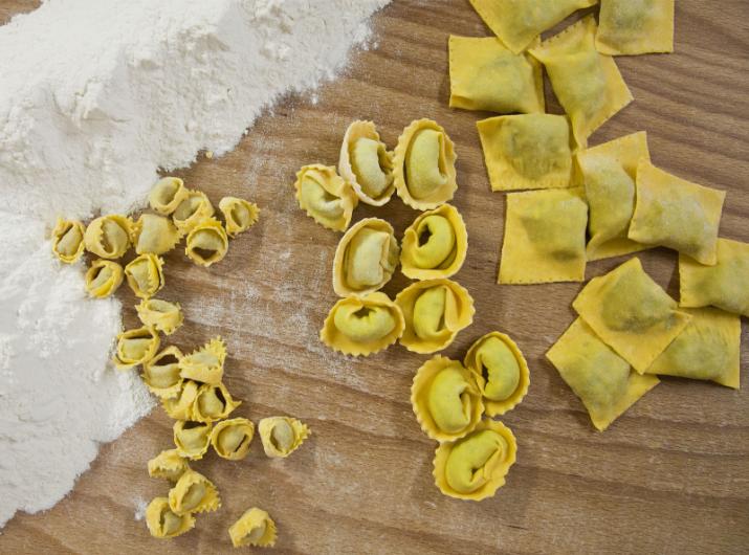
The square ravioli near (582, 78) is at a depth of 496 millimetres.
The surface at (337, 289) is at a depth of 491 millimetres.
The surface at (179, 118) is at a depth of 492 millimetres.
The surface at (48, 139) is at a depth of 481 millimetres.
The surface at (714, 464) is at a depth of 507 millimetres.
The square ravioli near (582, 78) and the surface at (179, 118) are 215 millimetres apart.
